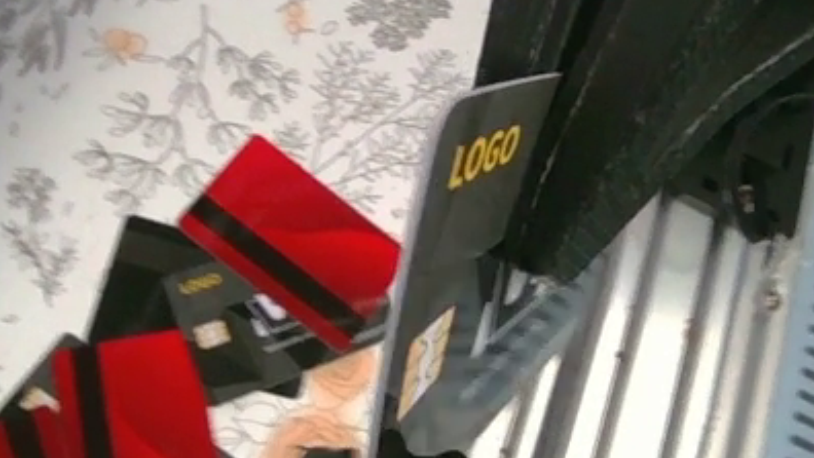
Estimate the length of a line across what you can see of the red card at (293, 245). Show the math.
Real span ≈ 5.1 cm
Edges: (259, 289), (334, 193)
Span in pixels = √((334 - 259)² + (289 - 193)²) = 122 px
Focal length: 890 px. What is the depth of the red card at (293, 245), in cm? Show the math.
Depth = focal length × real span / span in pixels = 890 × 5.1 / 122 = 37.2 cm
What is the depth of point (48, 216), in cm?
34.5
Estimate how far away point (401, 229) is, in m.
0.385
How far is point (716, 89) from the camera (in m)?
0.103
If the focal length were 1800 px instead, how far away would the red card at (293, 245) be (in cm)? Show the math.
Depth = focal length × real span / span in pixels = 1800 × 5.1 / 122 = 75.2 cm
